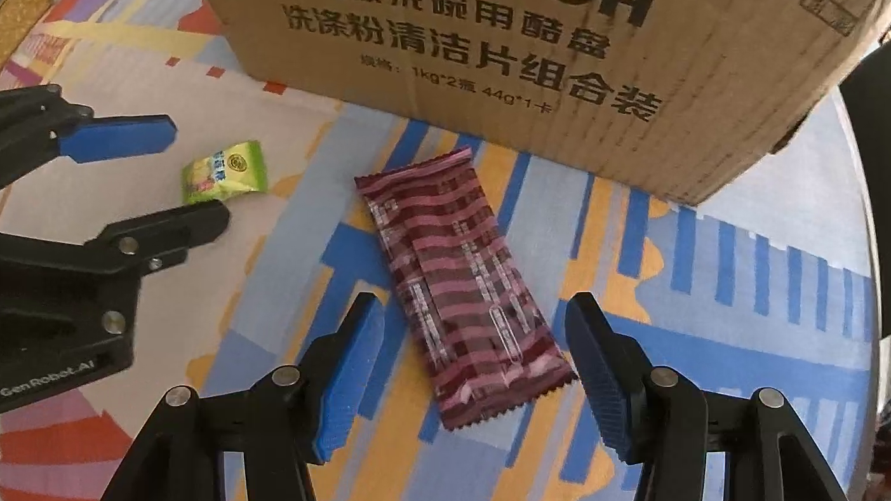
If you scatter-plot the objects' pixel coordinates on matplotlib's default y-up axes without inverting them, which of the green packet at (225, 173) or the long maroon striped snack bar is plotted higher?
The long maroon striped snack bar
If a scanner read the photo column by column starting from the left, which would it reach first: the green packet at (225, 173) or the long maroon striped snack bar?
The green packet
To centre the green packet at (225, 173) in the photo, should the camera be panned right or left?
Left
Which one could be packed into the other's tight-fitting case, the green packet at (225, 173) or the long maroon striped snack bar?
The green packet
If both sat the same distance from one lamp, which of the long maroon striped snack bar or the green packet at (225, 173) would cast the smaller shadow?
The green packet
If the screen darkens row by row starting at the top, which of the green packet at (225, 173) or the long maroon striped snack bar goes dark first?
The green packet
